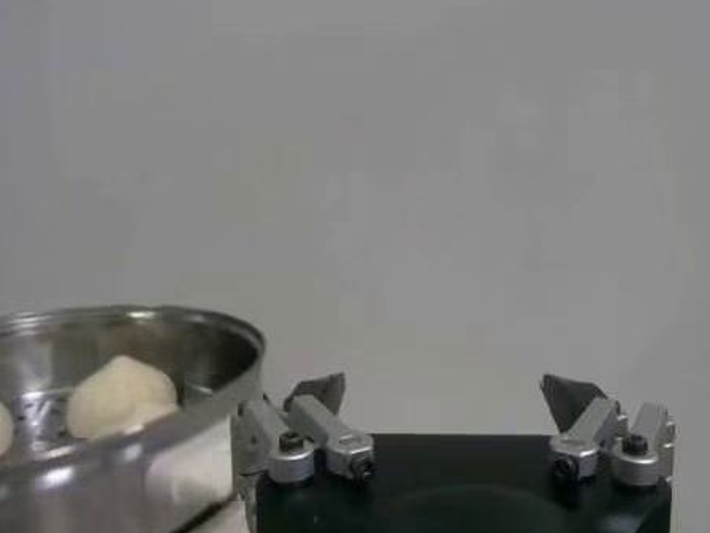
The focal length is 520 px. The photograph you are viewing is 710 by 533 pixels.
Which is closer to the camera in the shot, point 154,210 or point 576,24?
point 576,24

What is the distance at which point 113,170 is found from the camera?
750 mm

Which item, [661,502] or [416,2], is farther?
[416,2]

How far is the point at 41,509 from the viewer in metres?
0.254

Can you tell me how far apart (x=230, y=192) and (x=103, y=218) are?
22.9 cm

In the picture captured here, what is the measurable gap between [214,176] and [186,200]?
5.7 centimetres

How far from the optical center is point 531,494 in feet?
0.443

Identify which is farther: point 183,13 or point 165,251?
point 165,251

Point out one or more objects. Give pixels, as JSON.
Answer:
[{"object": "steamer", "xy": [83, 427]}]

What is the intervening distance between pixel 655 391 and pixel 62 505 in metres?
0.453

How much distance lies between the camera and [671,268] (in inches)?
16.81

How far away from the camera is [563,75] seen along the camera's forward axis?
0.451 metres

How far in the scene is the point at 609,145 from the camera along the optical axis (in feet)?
1.437

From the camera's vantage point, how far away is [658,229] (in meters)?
0.427

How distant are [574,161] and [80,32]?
676 mm

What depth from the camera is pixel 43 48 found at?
0.784m

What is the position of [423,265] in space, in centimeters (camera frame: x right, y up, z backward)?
(7.4, 0.1, -54.6)

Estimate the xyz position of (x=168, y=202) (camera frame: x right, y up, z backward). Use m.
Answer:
(-0.239, 0.083, -0.708)
